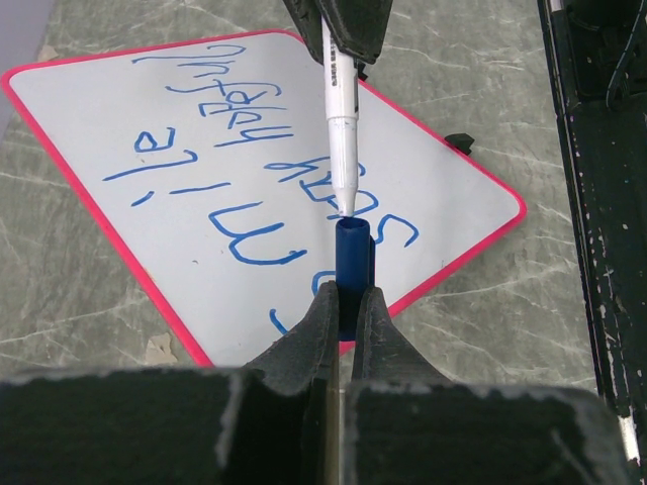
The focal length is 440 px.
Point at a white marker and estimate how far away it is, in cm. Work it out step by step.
Location: (342, 75)
Endpoints: (339, 52), (346, 215)
Apparent size = sqrt((346 - 339)^2 + (215 - 52)^2) = 163 px
True size ≈ 4.8 cm
Distance = focal length * true size / apparent size = 440 * 4.8 / 163 = 13.0 cm
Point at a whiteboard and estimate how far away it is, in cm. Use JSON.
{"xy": [181, 128], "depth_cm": 33.5}
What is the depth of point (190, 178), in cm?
30.2
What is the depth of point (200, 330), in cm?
22.8
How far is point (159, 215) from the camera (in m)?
0.27
